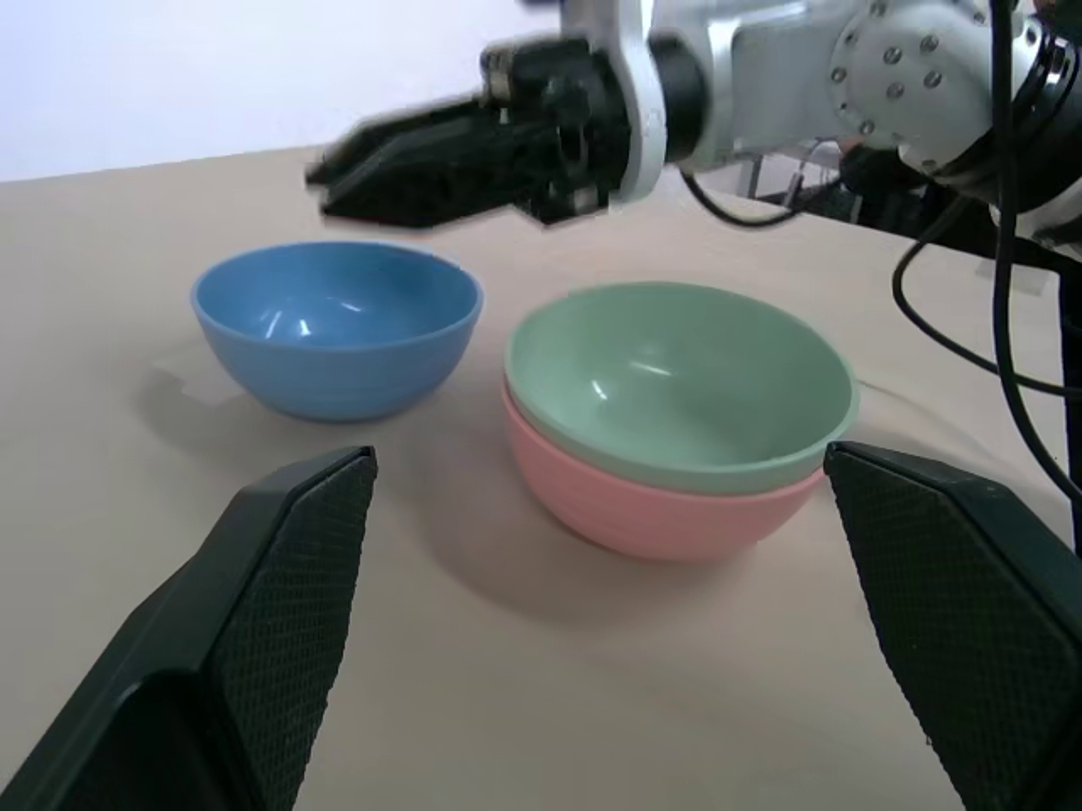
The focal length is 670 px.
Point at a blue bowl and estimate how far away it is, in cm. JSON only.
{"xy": [335, 330], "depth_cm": 35.9}
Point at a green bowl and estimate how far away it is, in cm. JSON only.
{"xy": [678, 387], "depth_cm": 31.7}
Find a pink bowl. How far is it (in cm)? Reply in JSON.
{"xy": [636, 519], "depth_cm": 22.3}
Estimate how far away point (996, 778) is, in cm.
6.5
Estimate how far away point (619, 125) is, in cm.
22.6
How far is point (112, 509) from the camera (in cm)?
25.1
